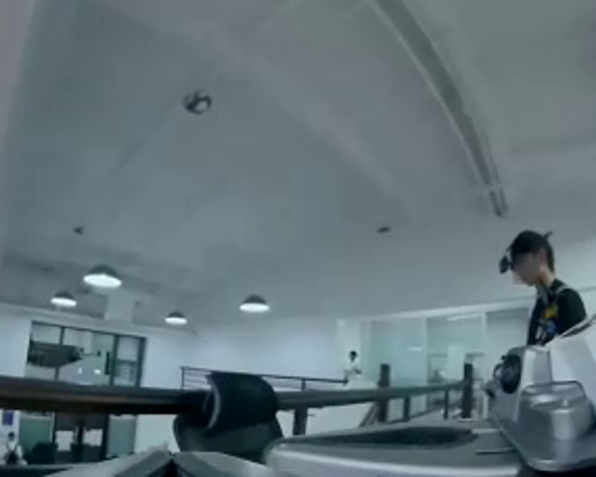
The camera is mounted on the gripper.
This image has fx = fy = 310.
Input: Does the surface at 82,38 appear closer to the camera than the surface at 329,360 in this picture?
Output: yep
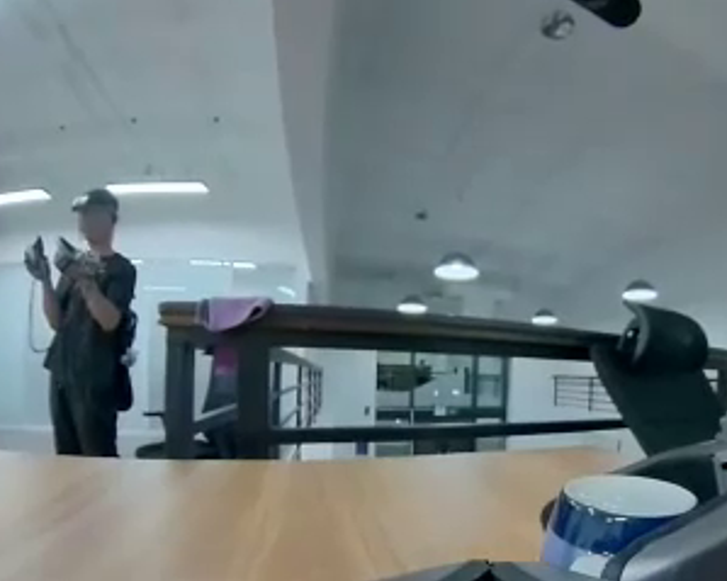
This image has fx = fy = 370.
Input: Does the surface at 482,147 appear closer to the camera than the surface at 151,263 in this picture?
Output: yep
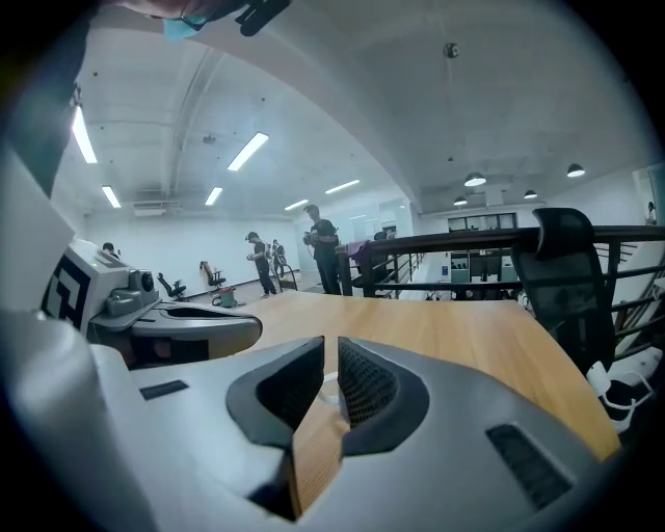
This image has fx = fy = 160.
Input: Does the surface at 210,273 appear closer to the camera than the surface at 388,239 in this picture?
Output: nope
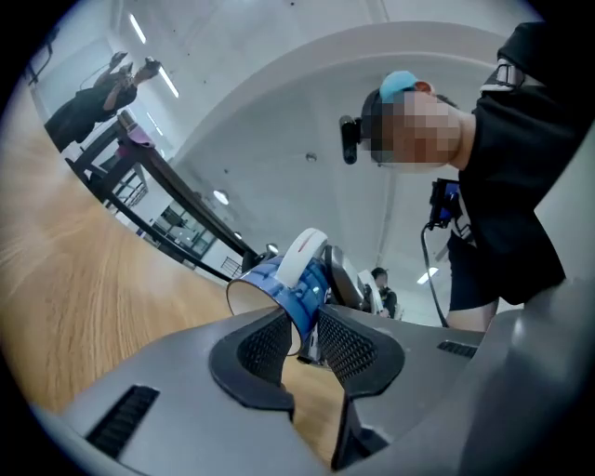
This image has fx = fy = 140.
Input: Does the surface at 414,283 appear closer to the camera than the surface at 212,219 in this picture?
Output: nope
